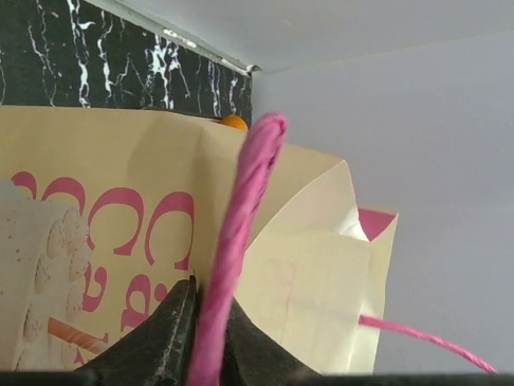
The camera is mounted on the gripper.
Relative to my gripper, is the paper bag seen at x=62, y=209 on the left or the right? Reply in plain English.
Should be left.
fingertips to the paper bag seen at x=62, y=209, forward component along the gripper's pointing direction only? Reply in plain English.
Something like 4.1 cm.
